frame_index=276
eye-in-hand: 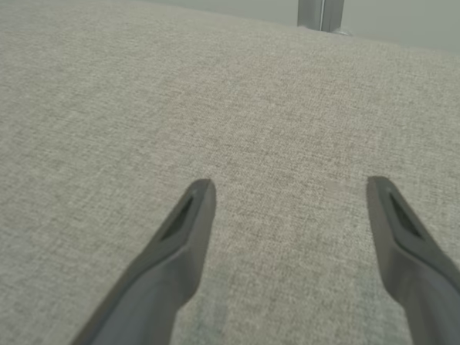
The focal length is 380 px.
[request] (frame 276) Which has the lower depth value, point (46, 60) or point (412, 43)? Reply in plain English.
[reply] Comparing point (46, 60) with point (412, 43), the nearer to the camera is point (46, 60).
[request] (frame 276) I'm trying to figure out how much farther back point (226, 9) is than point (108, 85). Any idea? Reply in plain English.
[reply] The camera's distance to point (226, 9) is greater than its distance to point (108, 85) by 42.8 centimetres.
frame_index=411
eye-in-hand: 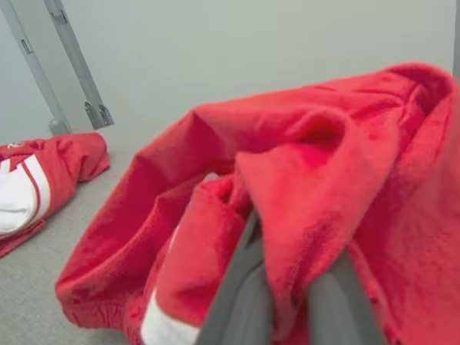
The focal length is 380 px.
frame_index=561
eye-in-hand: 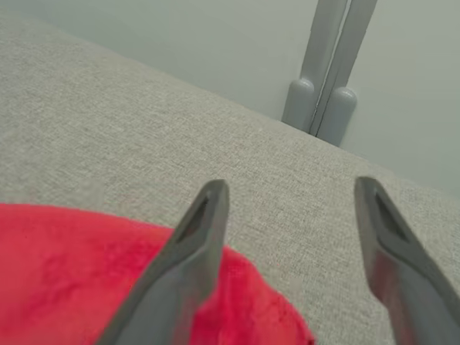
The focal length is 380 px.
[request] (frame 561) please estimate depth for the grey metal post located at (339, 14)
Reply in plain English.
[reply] The range from the camera to the grey metal post located at (339, 14) is 48.1 centimetres.
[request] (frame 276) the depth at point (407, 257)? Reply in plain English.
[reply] The depth of point (407, 257) is 7.7 centimetres.
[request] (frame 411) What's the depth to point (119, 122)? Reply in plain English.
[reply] Looking through the camera, point (119, 122) is about 118.2 centimetres away.
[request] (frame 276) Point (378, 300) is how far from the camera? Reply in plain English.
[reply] The photo places point (378, 300) at a depth of 11.5 centimetres.
